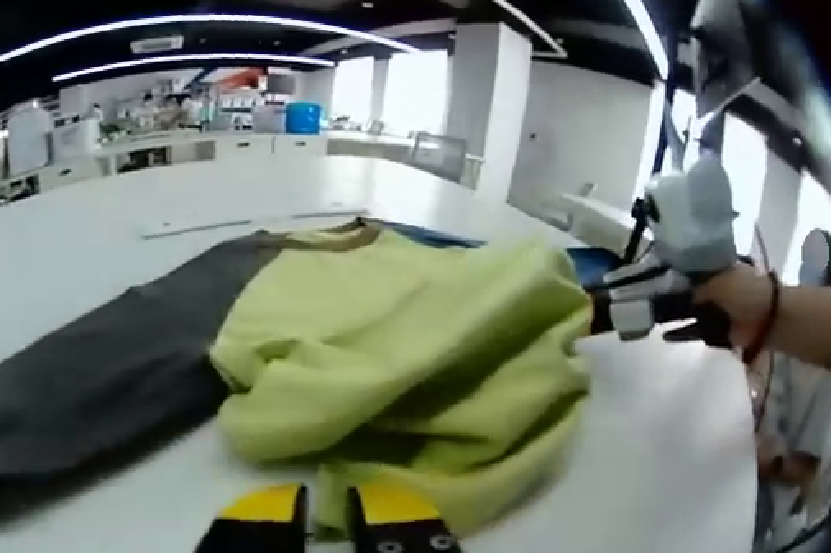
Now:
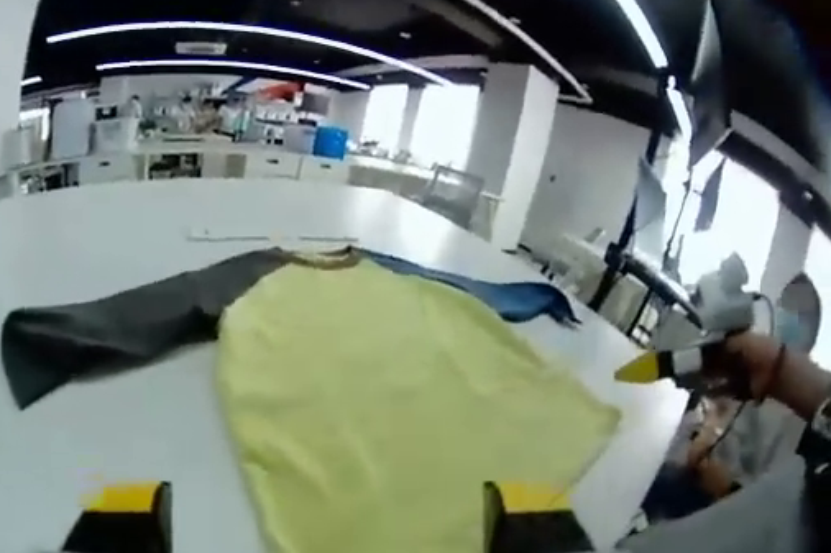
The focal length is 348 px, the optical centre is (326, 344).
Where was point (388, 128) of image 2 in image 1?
[358, 102]
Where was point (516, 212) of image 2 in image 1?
[501, 172]
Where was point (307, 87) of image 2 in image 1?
[271, 70]
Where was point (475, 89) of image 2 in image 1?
[444, 53]
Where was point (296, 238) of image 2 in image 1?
[287, 218]
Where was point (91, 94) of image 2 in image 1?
[49, 106]
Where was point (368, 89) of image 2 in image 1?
[333, 65]
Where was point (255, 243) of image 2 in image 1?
[237, 229]
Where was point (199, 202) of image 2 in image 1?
[160, 190]
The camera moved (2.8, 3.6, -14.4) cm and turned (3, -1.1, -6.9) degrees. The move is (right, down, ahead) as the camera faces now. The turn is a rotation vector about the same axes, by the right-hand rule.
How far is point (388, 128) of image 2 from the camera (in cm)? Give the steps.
Same point in image 1: (358, 102)
Lens distortion: too large to triangulate
Estimated depth ≈ 542.0 cm
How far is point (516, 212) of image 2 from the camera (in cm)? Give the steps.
Same point in image 1: (501, 172)
Lens distortion: too large to triangulate
Estimated depth ≈ 381.8 cm
